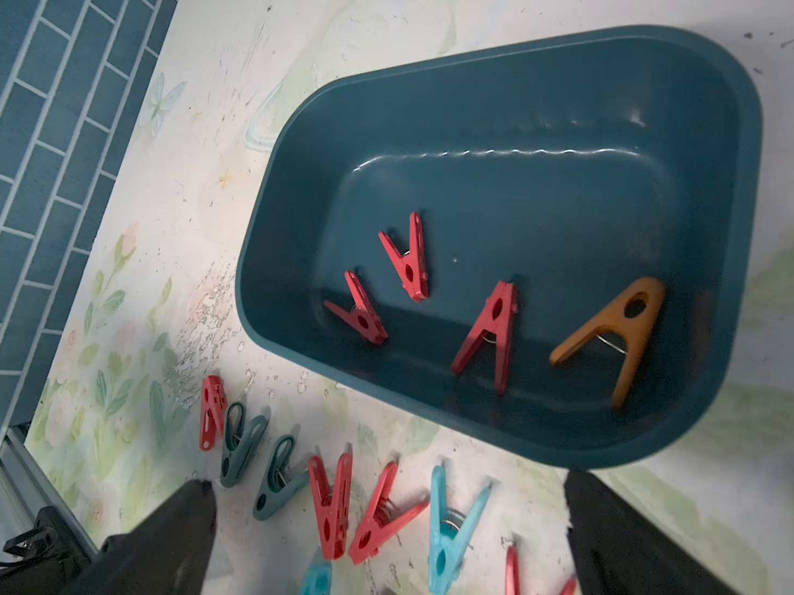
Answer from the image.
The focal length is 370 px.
Q: Camera's view: is rightward or leftward the way to push the orange clothespin at pixel (628, 314) so it ends up touching the red clothespin at pixel (376, 528)?
A: Leftward.
Q: If the orange clothespin at pixel (628, 314) were slid straight toward the red clothespin at pixel (376, 528), would it move left or right across the image?
A: Left.
Q: In top-left-origin pixel coordinates, is the y of the red clothespin at pixel (376, 528) minus the y of the orange clothespin at pixel (628, 314) positive or negative?
A: Positive.
